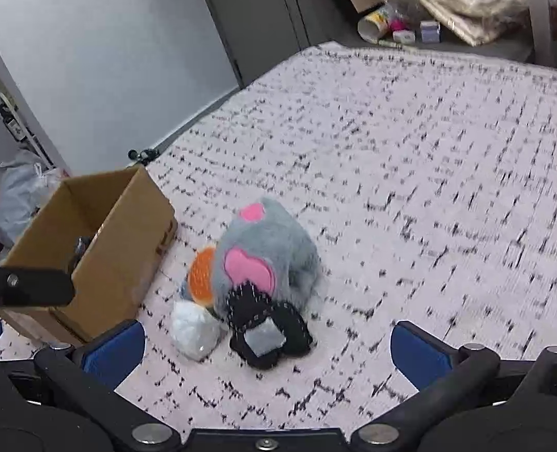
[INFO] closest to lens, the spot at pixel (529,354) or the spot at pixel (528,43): the spot at pixel (529,354)
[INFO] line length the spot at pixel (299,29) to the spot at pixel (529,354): 138.6 cm
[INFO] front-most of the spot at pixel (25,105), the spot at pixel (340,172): the spot at pixel (340,172)
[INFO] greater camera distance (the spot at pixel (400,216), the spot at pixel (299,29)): the spot at pixel (299,29)
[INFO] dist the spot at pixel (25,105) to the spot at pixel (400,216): 135.0 cm
